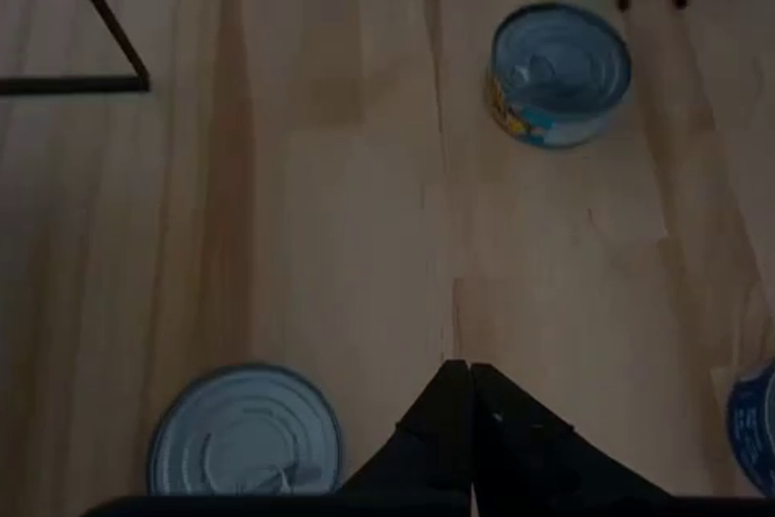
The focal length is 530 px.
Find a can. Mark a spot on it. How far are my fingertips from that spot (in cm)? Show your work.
Where the fingertips would meet: at (478, 390), depth ≈ 11.0 cm
Can: at (558, 75), depth ≈ 31.2 cm
Ahead = object depth − fingertip depth = 31.2 − 11.0 = 20.2 cm
Right of the fingertips ≈ 6.7 cm
Down from the fingertips ≈ -15.1 cm
Straight-line distance = √(ahead² + right² + down²) = √(20.2² + 6.7² + (-15.1)²) = 26.1 cm
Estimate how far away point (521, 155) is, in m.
0.327
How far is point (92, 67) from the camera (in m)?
0.325
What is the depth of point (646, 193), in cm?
32.5
